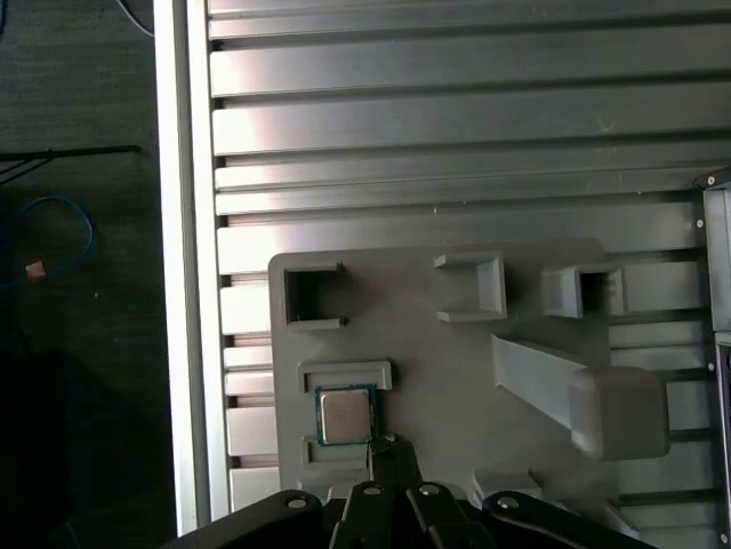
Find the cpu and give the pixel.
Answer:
[345, 415]

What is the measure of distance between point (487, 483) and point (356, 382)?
0.333ft

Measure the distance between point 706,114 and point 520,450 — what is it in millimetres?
256

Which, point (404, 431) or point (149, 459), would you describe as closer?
point (404, 431)

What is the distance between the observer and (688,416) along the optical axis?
11.62 inches

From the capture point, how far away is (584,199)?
0.300 m

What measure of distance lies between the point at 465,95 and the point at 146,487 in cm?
122.6

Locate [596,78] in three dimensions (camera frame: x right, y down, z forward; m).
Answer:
(0.156, -0.136, 0.301)

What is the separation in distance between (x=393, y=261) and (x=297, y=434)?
0.127 metres

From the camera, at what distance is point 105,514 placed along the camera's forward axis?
3.717 ft

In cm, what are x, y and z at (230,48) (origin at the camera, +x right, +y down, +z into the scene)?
(-9.3, -15.8, 30.7)

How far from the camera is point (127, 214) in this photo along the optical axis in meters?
1.160

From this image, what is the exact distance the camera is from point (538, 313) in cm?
29.1

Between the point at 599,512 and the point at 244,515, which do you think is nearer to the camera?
the point at 244,515

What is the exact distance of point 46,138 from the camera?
116.8 centimetres

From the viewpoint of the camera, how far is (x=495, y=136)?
30.0cm

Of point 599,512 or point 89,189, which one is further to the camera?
point 89,189

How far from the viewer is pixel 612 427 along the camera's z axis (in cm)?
15.1
